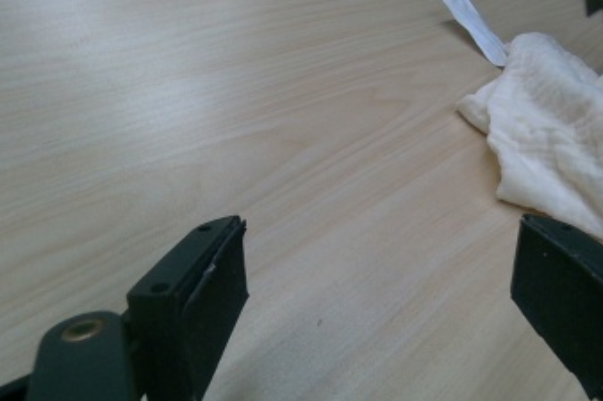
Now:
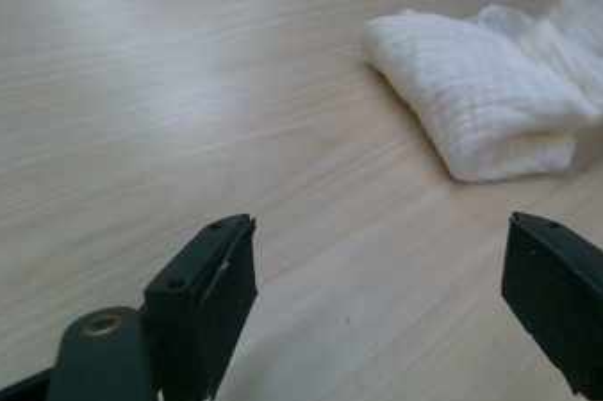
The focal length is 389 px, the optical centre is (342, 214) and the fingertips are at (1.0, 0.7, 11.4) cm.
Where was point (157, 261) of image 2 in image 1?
[122, 269]
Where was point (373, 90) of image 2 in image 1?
[345, 88]
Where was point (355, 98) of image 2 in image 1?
[325, 98]
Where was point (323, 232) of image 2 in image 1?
[295, 233]
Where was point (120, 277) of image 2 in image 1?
[81, 288]
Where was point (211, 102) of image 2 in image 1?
[176, 106]
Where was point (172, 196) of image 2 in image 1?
[136, 203]
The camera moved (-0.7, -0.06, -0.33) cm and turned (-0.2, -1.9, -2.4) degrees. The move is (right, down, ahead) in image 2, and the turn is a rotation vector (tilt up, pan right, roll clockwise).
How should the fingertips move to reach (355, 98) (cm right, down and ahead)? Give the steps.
In image 1: (325, 98)
Lens distortion: small
Corrected for the turn = (325, 98) rotated by (0.2, 1.9, 2.4) degrees = (343, 96)
Shift in x = 343 − 355 = -12 px
Pixels from centre = 343 − 342 = 1 px
Depth = (focal length × move right − pixels from centre × move ahead) ÷ shift = (389 × (-0.7) − 1 × (-0.33)) ÷ (-12) = (-272.3 − (-0.33)) ÷ (-12) = -271.97 ÷ (-12) = 22.7 cm
Right of the camera = (x − centre x) × depth ÷ focal length = (355 − 342) × 22.7 ÷ 389 = 0.8 cm
Down from the camera = (y − centre y) × depth ÷ focal length = (98 − 214) × 22.7 ÷ 389 = -6.8 cm
From the fingertips = (right, down, depth) − fingertips = (0.8, -6.8, 22.7) − (1.0, 0.7, 11.4) = (-0.2, -7.5, 11.3) cm
Between the fingers? no
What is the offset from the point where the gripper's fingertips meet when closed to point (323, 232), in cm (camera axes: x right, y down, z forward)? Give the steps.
In image 1: (295, 233)
Lens distortion: small
Corrected for the turn = (295, 233) rotated by (0.2, 1.9, 2.4) degrees = (307, 230)
Shift in x = 307 − 323 = -16 px
Pixels from centre = 307 − 342 = -35 px
Depth = (focal length × move right − pixels from centre × move ahead) ÷ shift = (389 × (-0.7) − (-35) × (-0.33)) ÷ (-16) = (-272.3 − 11.55) ÷ (-16) = -283.85 ÷ (-16) = 17.7 cm
Right of the camera = (x − centre x) × depth ÷ focal length = (323 − 342) × 17.7 ÷ 389 = -0.9 cm
Down from the camera = (y − centre y) × depth ÷ focal length = (232 − 214) × 17.7 ÷ 389 = 0.8 cm
From the fingertips = (right, down, depth) − fingertips = (-0.9, 0.8, 17.7) − (1.0, 0.7, 11.4) = (-1.9, 0.1, 6.3) cm
Between the fingers? no
